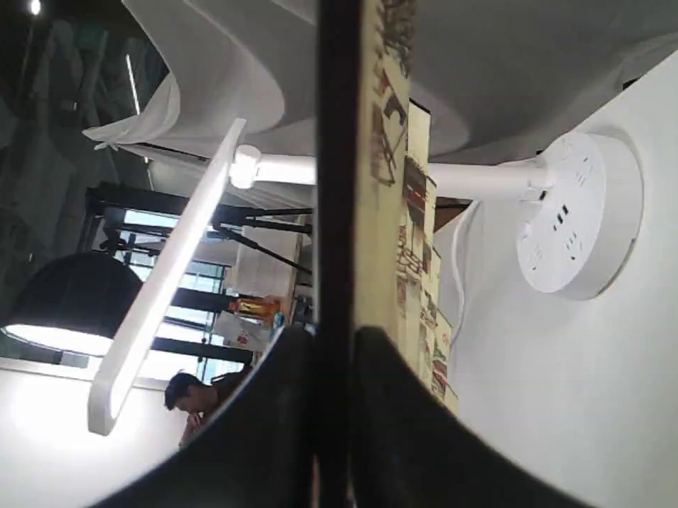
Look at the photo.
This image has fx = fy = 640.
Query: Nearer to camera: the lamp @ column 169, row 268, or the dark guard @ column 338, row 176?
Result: The dark guard
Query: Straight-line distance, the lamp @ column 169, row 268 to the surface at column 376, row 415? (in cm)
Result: 31 cm
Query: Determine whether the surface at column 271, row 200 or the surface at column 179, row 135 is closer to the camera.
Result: The surface at column 179, row 135
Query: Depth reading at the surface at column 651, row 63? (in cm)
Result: 171 cm
